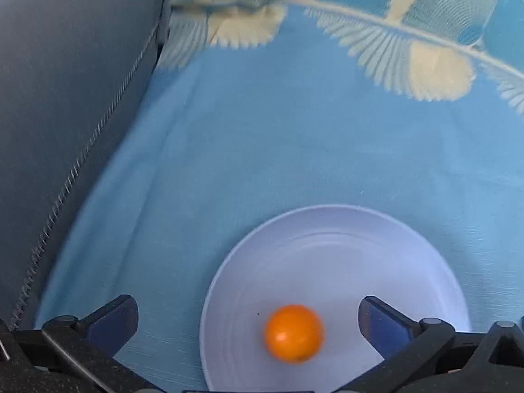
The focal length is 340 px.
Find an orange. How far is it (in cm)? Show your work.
Pixel: (294, 333)
Endpoints: (264, 334), (324, 334)
Apparent size = 324 - 264 = 60 px
Real size ~ 3.8 cm
Depth = focal length * real size / apparent size = 340 * 3.8 / 60 = 21.5 cm
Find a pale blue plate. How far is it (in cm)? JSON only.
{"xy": [406, 241], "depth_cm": 24.3}
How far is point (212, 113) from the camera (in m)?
0.32
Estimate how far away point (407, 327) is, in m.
0.10
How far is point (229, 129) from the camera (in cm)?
31.4
